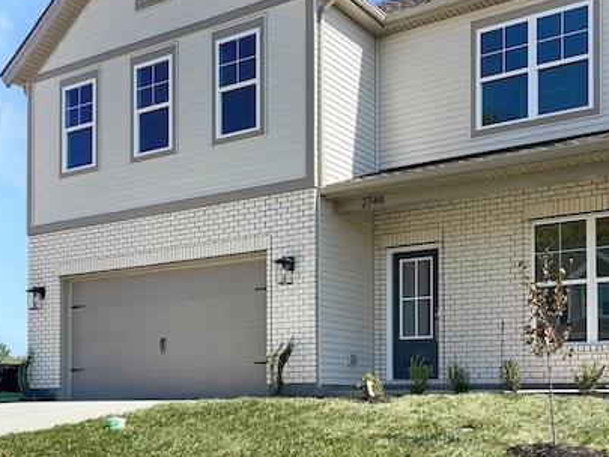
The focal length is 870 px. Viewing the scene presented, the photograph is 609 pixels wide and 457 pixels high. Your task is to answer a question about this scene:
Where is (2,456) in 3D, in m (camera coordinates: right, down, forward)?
(-2.71, 2.04, 7.98)

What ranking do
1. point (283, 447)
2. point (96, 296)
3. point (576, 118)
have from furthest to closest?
point (96, 296) > point (576, 118) > point (283, 447)

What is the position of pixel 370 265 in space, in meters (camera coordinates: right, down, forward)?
(0.99, 0.55, 12.97)

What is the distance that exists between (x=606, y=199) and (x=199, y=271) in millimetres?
6089

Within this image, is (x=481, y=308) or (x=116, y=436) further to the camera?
(x=481, y=308)

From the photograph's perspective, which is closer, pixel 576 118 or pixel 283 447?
pixel 283 447

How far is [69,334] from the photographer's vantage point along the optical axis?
49.1 ft

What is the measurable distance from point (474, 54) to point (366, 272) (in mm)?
3550

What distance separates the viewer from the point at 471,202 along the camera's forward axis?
12.2 meters

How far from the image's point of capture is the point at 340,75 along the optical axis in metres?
12.7

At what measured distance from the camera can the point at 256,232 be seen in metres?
12.6

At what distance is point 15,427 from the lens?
966 cm

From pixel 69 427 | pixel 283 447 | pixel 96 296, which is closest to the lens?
pixel 283 447

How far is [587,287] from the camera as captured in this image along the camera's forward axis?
11.1 m

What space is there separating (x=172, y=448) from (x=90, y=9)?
965 centimetres

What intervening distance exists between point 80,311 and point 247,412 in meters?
6.61

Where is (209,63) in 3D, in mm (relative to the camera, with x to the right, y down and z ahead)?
(-1445, -2517, 13330)

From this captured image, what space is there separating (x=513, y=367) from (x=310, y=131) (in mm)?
4198

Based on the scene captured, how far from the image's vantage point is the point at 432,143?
1283cm

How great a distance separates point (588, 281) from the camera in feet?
36.2

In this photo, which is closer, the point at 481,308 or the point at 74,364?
the point at 481,308

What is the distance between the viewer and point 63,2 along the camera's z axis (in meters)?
15.1

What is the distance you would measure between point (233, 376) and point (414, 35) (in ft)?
19.1
